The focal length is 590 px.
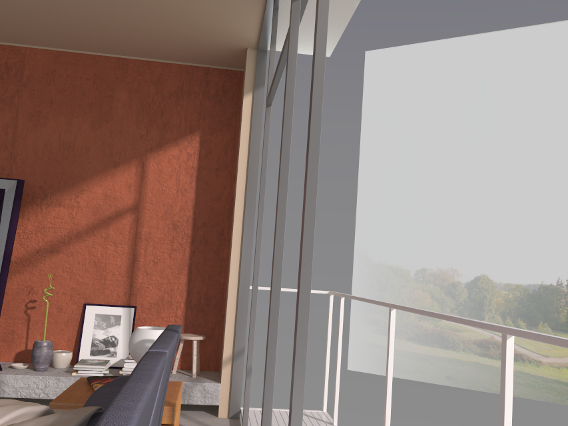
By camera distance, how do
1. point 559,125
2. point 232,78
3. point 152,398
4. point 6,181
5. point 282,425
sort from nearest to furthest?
point 152,398
point 282,425
point 6,181
point 232,78
point 559,125

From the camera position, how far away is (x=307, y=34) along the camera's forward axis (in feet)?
15.8

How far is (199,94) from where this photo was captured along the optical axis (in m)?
5.69

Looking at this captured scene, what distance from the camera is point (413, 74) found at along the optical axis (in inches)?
892

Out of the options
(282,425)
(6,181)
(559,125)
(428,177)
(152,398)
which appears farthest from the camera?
(428,177)

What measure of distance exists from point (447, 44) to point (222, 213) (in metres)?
18.9

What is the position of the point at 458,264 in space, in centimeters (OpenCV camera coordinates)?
(619, 183, 2083)

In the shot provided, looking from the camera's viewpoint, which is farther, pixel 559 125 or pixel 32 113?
pixel 559 125

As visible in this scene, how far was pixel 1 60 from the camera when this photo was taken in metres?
5.51

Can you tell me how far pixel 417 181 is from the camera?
22.1 m

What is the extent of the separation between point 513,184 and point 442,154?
9.14 ft

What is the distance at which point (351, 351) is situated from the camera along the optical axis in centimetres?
2268

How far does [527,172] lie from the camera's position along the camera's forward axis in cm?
1994

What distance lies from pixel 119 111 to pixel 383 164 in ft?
59.5

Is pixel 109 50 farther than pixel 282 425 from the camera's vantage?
Yes

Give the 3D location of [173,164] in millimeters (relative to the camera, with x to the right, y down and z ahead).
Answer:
(-1044, -456, 5600)

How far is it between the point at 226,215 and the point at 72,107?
69.0 inches

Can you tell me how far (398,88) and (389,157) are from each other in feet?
9.02

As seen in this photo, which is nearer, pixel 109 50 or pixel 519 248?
pixel 109 50

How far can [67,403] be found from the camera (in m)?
2.70

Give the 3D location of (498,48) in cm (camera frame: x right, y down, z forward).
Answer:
(770, -592, 2099)

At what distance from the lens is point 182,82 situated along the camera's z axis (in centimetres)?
568

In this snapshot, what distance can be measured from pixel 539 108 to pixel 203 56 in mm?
17422
